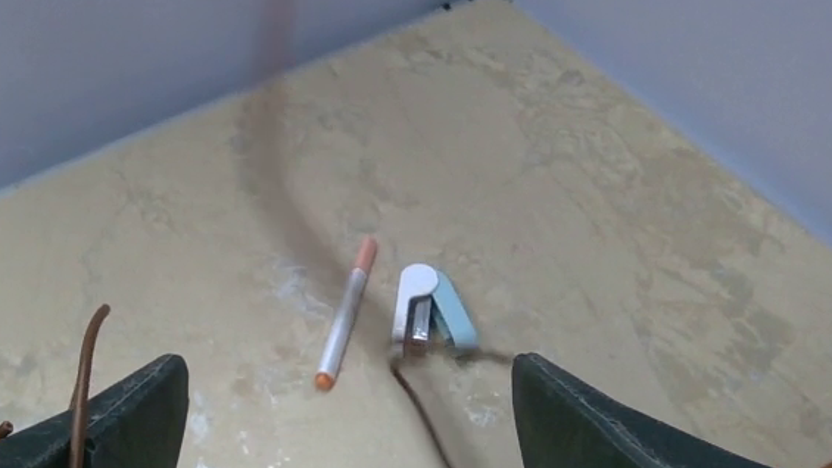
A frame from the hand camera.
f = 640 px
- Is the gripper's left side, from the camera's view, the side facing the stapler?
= no
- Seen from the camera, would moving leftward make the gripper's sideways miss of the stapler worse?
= yes
